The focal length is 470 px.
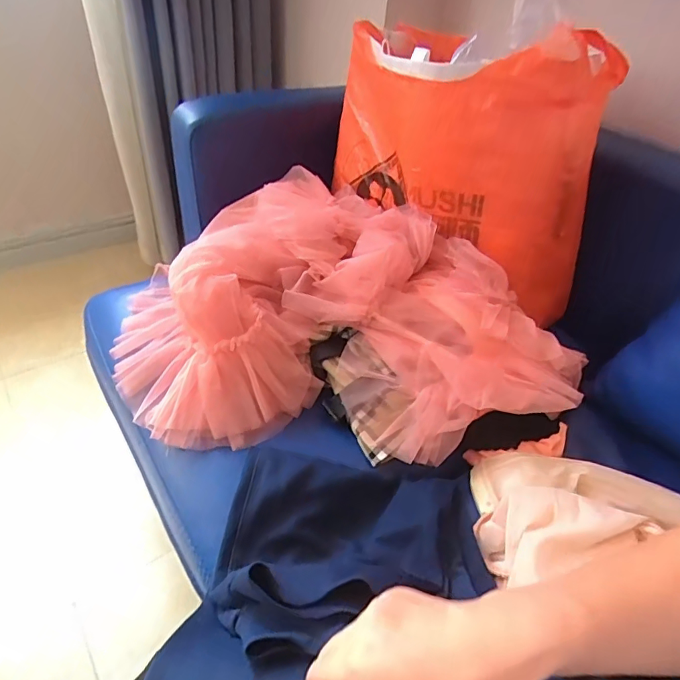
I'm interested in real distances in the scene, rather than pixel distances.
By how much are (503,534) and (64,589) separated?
0.72 m

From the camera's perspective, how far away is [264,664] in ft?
1.04

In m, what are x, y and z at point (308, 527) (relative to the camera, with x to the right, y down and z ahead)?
(-0.031, 0.183, 0.461)

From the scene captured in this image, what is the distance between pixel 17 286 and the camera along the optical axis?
1296 millimetres

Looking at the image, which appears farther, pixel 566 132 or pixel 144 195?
pixel 144 195

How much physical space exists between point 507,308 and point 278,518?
35.7 cm

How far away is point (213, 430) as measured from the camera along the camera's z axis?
0.51 meters

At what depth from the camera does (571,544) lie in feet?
1.41

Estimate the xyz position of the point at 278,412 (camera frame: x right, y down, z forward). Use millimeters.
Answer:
(-69, 82, 535)

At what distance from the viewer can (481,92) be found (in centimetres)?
52.1

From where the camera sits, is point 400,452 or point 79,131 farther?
point 79,131

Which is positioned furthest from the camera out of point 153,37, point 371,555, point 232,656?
point 153,37

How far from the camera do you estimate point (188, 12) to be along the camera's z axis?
3.405ft

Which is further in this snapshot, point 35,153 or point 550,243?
point 35,153

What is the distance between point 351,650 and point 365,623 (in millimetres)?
20

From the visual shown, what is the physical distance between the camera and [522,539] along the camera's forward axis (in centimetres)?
43.9

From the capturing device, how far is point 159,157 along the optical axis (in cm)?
118.6

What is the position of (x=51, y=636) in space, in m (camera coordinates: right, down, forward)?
(-0.448, 0.460, 0.735)

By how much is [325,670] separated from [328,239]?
1.496 ft

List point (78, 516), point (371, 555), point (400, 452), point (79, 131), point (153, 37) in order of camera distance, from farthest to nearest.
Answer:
1. point (79, 131)
2. point (153, 37)
3. point (78, 516)
4. point (400, 452)
5. point (371, 555)

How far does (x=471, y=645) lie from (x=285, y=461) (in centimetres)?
26.1

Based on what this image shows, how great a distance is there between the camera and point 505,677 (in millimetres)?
245

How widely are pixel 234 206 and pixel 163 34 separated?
59.9cm
